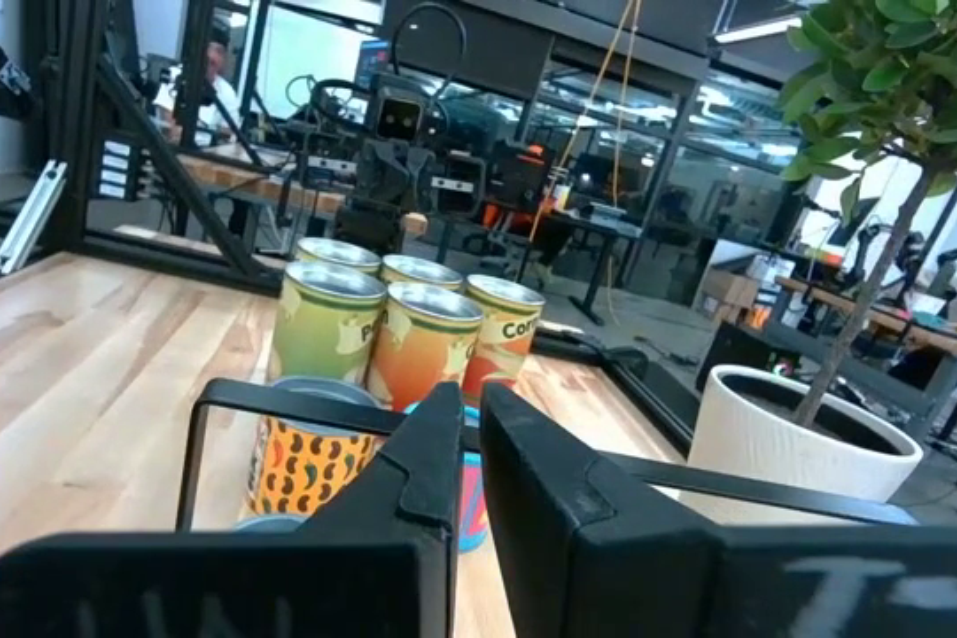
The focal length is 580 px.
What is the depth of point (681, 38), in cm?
364.8
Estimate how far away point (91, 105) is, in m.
0.648
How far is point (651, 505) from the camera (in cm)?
6.1
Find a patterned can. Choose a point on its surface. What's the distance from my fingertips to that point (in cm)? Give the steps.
Where the fingertips would meet: at (483, 414), depth ~ 10.9 cm
Patterned can: at (433, 319), depth ~ 35.6 cm
Forward = object depth - fingertip depth = 35.6 - 10.9 = 24.7 cm
Right of the fingertips ~ -0.7 cm
Down from the fingertips ~ -1.6 cm
Total distance = sqrt(forward**2 + right**2 + down**2) = sqrt(24.7**2 + (-0.7)**2 + (-1.6)**2) = 24.8 cm
